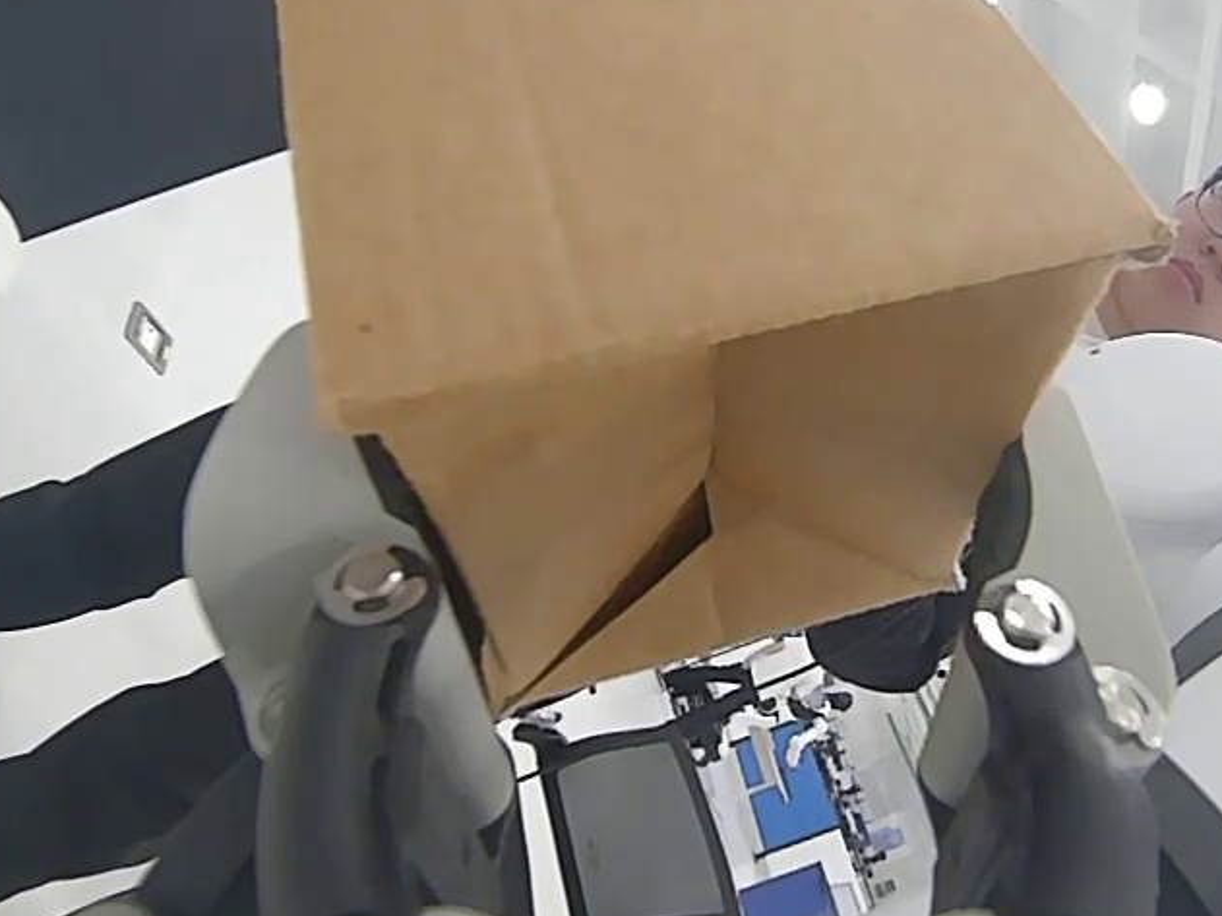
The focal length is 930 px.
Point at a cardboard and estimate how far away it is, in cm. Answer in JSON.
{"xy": [703, 270], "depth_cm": 7.9}
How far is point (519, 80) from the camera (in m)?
0.091
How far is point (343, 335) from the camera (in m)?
0.075
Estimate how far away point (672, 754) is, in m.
1.974
